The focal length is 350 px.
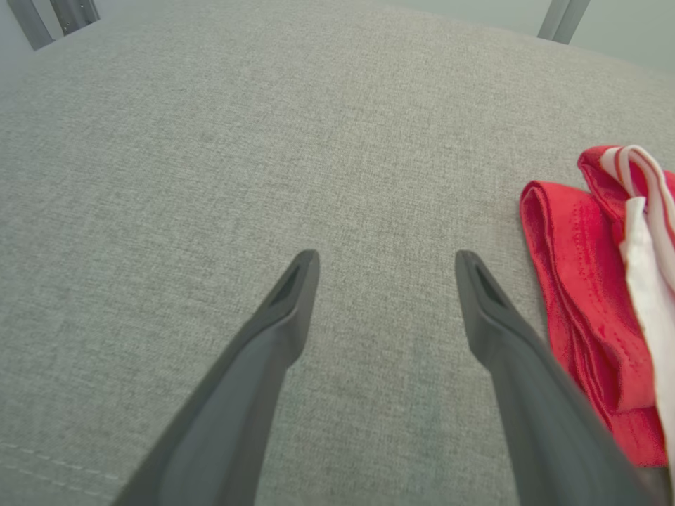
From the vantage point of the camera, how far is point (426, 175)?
0.589 ft

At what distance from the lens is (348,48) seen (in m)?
0.27

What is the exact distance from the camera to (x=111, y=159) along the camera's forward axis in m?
0.18

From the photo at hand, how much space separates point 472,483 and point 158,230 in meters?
0.16

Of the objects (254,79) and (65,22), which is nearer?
(254,79)

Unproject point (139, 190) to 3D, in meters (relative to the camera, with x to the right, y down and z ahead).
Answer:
(-0.093, -0.030, 0.170)

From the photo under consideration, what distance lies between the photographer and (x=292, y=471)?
117mm

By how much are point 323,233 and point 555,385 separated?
11.4 cm

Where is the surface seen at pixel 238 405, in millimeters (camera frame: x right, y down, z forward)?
(-19, 29, 67)

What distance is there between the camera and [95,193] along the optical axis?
0.556ft

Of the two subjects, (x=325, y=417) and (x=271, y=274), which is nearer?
(x=325, y=417)

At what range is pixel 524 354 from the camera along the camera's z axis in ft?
0.22

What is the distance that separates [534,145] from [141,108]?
23.6 centimetres

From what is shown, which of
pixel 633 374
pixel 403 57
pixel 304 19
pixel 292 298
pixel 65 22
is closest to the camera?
pixel 292 298

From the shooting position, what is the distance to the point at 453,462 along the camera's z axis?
116mm

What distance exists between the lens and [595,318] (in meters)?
0.12

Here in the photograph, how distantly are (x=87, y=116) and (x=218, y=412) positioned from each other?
211 mm

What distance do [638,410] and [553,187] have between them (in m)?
0.10

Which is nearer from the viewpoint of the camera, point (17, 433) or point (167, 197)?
point (17, 433)

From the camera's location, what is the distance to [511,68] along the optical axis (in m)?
0.26

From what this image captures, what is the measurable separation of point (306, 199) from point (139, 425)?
11.0 cm

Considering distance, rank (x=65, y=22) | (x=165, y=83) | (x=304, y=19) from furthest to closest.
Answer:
1. (x=65, y=22)
2. (x=304, y=19)
3. (x=165, y=83)

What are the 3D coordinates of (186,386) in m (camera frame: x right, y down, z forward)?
(-0.053, 0.047, 0.129)
